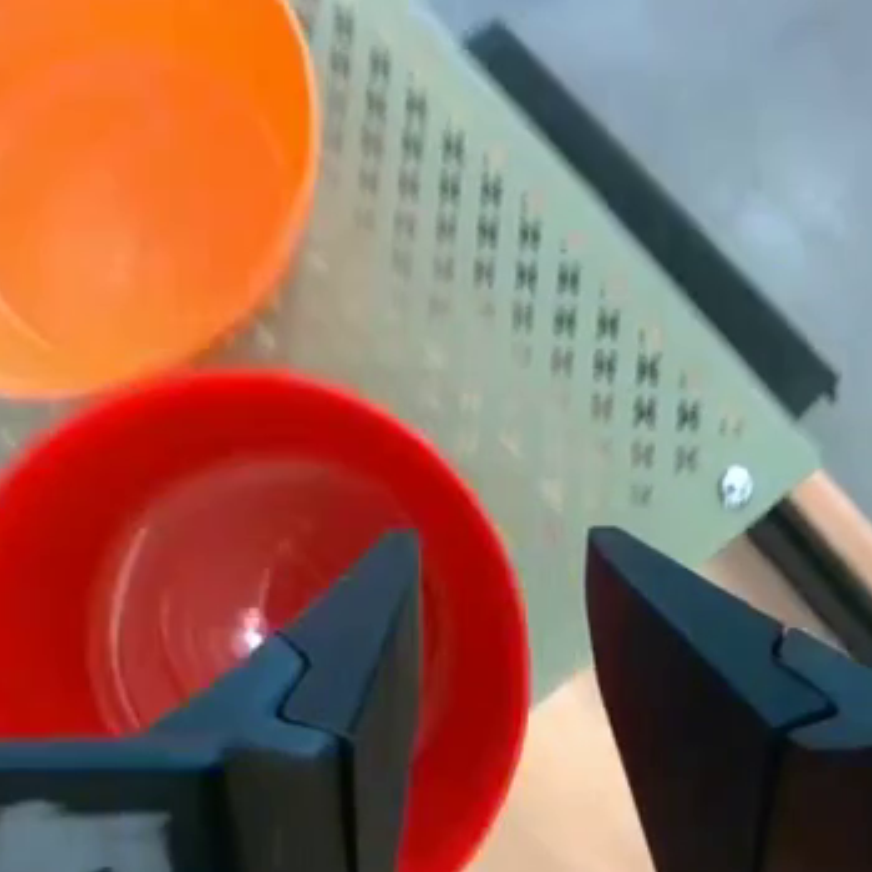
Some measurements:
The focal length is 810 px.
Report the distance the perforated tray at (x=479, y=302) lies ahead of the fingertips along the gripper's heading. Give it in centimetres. 12.5 cm
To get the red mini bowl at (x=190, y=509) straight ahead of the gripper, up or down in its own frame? down
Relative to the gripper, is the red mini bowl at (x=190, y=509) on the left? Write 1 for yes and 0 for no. 1
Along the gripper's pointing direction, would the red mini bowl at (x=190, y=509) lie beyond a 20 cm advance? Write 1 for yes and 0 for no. 0
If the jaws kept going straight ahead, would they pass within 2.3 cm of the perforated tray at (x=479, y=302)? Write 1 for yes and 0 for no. 1
